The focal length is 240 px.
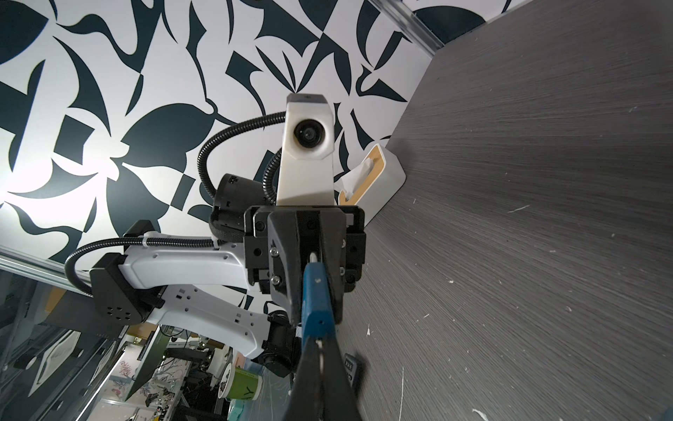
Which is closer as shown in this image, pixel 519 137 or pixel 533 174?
pixel 533 174

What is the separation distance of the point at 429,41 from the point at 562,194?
60.5cm

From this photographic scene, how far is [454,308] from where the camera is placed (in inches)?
11.84

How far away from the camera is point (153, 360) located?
0.89 metres

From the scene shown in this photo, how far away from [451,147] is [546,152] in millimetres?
158

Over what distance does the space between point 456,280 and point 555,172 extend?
0.523 ft

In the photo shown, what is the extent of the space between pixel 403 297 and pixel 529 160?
247 millimetres

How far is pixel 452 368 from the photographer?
0.899ft

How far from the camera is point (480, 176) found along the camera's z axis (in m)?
0.35

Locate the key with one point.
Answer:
(351, 371)

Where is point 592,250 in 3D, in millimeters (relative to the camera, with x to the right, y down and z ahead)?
(245, 31, 212)

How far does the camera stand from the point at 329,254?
0.463 ft

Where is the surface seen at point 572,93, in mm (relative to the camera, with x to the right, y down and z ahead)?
(303, -135, 284)

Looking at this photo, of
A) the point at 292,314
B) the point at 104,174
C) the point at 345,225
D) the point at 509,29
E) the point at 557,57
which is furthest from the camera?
the point at 104,174

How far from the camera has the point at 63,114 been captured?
1.854 feet

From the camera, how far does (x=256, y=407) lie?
69.0 centimetres

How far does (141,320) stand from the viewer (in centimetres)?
34.2

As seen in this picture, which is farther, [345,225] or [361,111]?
[361,111]
